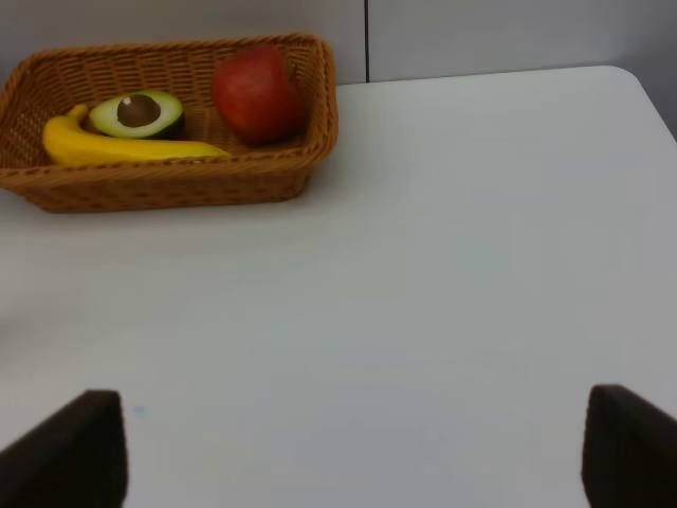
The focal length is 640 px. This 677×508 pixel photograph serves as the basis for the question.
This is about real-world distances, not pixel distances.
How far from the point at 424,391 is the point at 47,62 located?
467 mm

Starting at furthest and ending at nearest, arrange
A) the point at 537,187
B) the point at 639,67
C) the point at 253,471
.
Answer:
1. the point at 639,67
2. the point at 537,187
3. the point at 253,471

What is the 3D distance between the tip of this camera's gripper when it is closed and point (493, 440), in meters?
0.304

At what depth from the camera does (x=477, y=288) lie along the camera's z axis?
479mm

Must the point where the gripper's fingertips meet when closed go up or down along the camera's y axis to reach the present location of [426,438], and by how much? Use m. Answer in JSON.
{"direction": "down", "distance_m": 0.083}

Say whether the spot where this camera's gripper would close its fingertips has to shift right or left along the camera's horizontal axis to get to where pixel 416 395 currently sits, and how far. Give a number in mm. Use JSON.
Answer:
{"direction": "right", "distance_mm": 47}

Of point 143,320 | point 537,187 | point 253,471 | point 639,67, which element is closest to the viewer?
point 253,471

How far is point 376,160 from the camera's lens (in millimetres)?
590

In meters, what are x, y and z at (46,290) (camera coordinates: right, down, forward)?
(-0.229, 0.026, 0.505)

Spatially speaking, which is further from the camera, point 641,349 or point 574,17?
point 574,17

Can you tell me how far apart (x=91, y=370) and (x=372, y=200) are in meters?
0.261

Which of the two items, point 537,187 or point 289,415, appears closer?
point 289,415

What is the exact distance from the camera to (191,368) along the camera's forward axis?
447mm

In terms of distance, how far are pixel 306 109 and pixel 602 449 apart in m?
0.516

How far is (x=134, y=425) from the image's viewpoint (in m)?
0.420

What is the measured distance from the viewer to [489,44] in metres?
0.642

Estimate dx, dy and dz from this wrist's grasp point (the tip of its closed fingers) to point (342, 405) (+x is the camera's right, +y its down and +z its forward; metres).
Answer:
(-0.002, 0.067, 0.301)

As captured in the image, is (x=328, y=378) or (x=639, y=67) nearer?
(x=328, y=378)

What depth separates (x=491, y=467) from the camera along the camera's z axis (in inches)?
15.20

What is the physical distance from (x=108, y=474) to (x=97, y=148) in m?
0.472

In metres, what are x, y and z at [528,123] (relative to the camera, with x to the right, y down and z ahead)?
(0.182, -0.128, 0.613)

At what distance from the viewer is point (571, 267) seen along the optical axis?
1.600 feet

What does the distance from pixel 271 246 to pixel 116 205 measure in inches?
5.58

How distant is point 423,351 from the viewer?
44.4 cm

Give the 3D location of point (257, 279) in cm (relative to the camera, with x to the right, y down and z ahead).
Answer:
(-6.3, 1.7, 49.9)

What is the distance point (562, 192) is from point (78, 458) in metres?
0.509

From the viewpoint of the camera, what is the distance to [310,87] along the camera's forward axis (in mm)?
603
